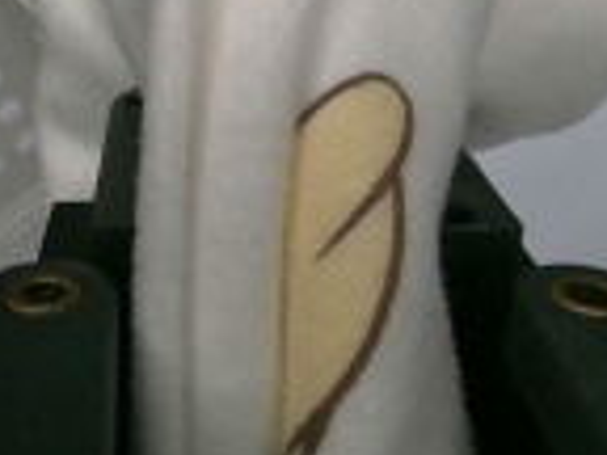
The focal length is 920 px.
Give me the depth of the spot at pixel (419, 364).
7.6 cm
Guess how far the spot at pixel (351, 267) is from the lens.
7.4 cm
What is the Euclidean distance between the spot at pixel (351, 267) and the spot at pixel (179, 305)?
1.4 cm
Looking at this photo, what's the depth of the spot at pixel (271, 195)?
7.4 cm
How far away from the viewer does the spot at pixel (174, 107) sit?
7.5 cm
From the camera, how far is the spot at pixel (179, 305)?
7.5 cm
What's the z-distance of the spot at pixel (444, 23) from the camera?
8.2 cm
